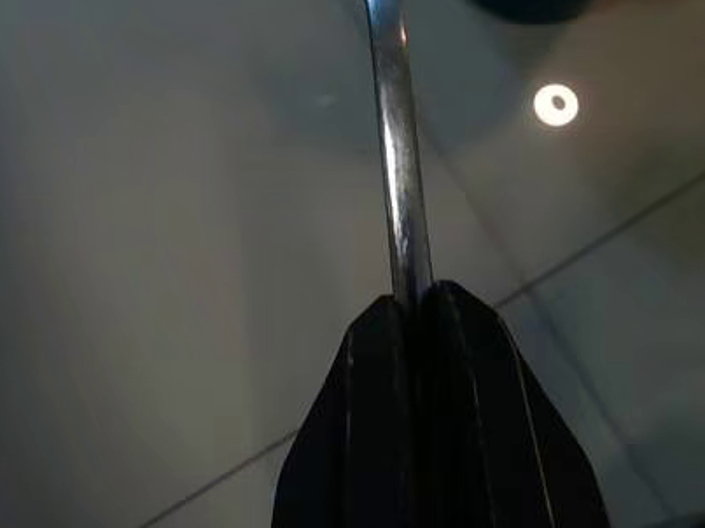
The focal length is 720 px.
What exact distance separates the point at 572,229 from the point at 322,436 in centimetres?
75.9

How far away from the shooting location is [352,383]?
0.272ft

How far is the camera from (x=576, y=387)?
2.486 ft

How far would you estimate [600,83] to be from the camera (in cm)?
82.9

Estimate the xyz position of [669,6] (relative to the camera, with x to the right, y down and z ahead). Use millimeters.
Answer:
(393, -319, 858)

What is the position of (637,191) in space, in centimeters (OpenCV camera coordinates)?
(32.8, -8.3, 81.1)

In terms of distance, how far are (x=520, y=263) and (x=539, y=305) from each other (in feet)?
0.162

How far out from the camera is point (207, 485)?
2.185ft

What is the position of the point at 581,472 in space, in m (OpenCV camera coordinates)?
(0.024, 0.021, 0.074)

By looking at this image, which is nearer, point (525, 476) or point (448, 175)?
point (525, 476)

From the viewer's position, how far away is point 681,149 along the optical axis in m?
0.827

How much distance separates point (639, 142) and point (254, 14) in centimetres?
47.0

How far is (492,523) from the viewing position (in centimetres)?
6.7

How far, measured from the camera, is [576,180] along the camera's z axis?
80.5cm

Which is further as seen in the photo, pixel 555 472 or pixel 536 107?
pixel 536 107

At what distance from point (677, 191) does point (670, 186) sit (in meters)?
0.010

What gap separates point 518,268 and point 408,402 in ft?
2.351

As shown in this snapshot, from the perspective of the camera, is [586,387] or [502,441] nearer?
[502,441]

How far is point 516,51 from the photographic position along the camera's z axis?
2.699 feet

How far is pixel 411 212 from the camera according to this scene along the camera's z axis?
10.7cm
